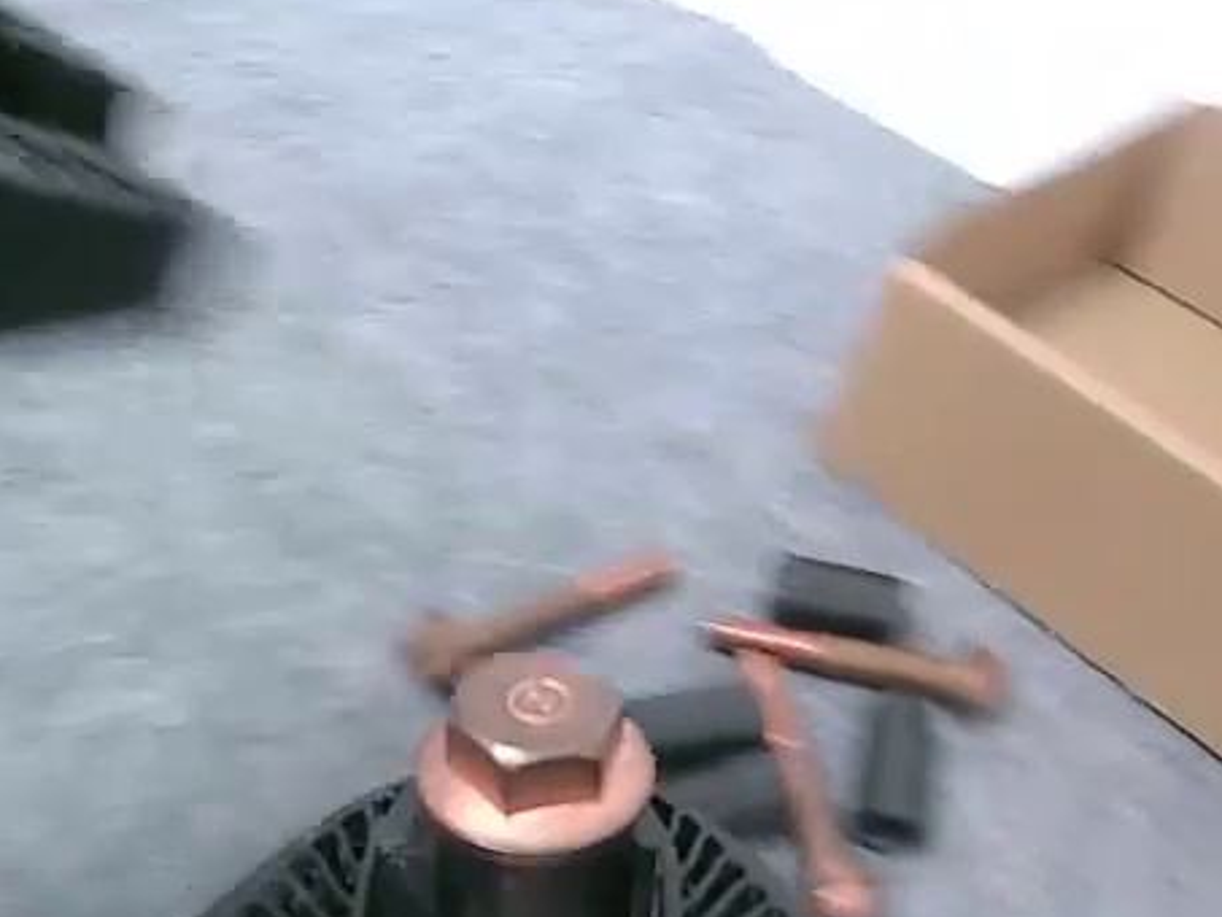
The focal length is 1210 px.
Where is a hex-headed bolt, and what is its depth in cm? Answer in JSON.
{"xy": [535, 724], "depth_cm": 11.2}
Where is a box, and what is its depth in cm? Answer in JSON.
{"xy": [1069, 454], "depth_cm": 29.0}
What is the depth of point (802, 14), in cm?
50.4
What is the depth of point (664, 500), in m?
0.337
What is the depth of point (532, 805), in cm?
11.2
